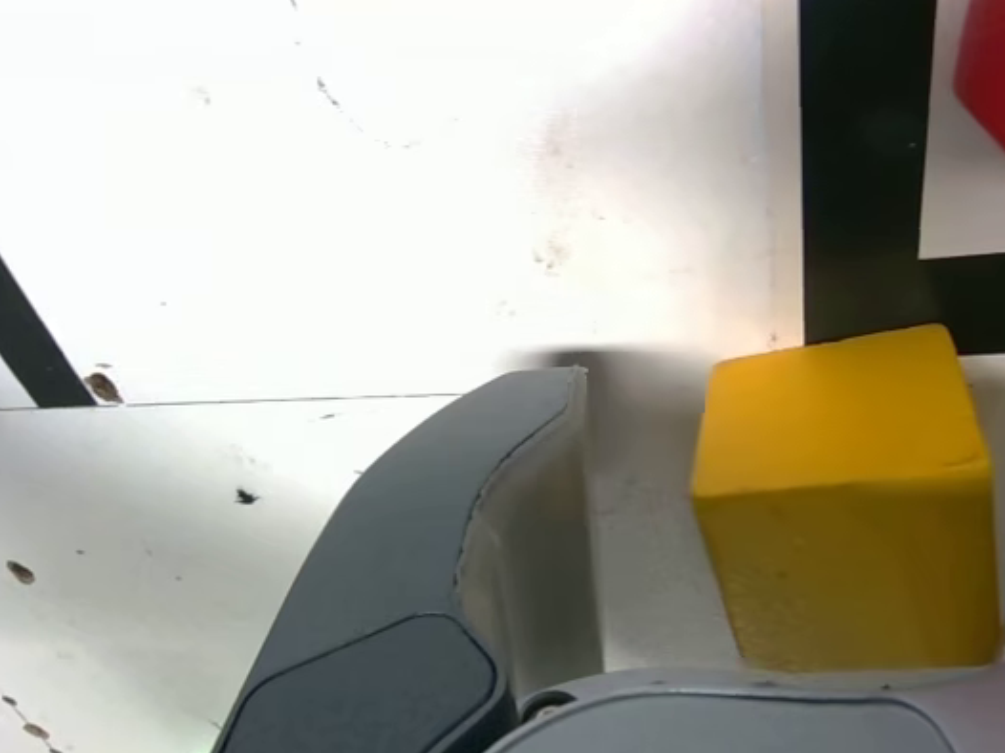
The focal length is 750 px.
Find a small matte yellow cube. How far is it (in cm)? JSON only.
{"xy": [843, 505], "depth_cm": 10.0}
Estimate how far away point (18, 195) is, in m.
0.153
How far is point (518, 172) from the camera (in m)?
0.127
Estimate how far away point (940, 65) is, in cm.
10.5
